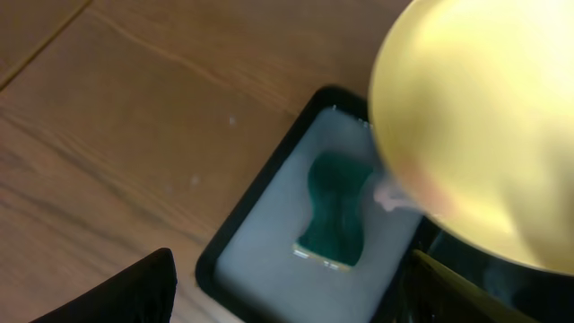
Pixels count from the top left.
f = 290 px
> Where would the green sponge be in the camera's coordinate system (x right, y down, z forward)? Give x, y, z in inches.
[1.6, 3.2, 11.7]
